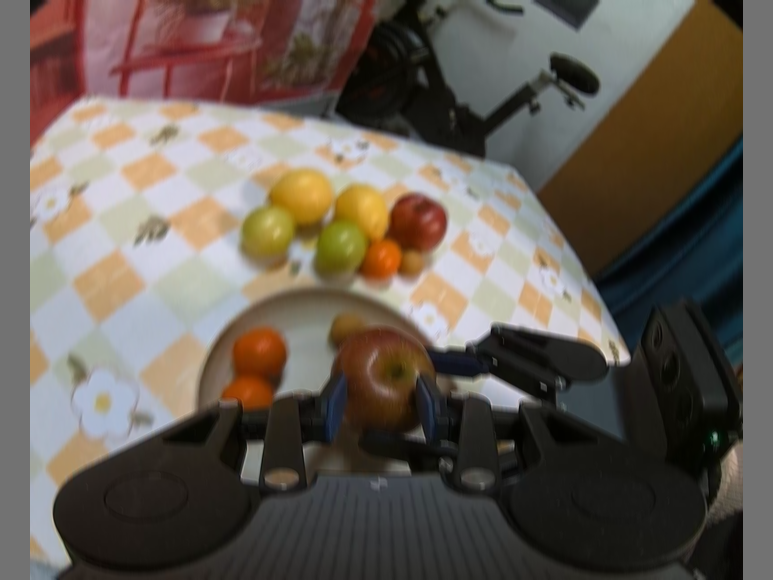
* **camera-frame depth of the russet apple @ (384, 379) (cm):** 16.6
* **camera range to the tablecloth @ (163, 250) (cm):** 24.6
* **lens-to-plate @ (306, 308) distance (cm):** 25.9
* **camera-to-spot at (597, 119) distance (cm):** 101.9
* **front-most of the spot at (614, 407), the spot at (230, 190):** spot at (614, 407)
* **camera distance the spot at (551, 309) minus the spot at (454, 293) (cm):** 6.0
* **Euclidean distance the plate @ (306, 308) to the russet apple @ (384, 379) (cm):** 11.6
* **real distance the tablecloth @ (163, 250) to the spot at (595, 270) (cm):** 107.1
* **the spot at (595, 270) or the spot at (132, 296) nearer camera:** spot at (132, 296)
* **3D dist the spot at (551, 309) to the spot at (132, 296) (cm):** 48.1
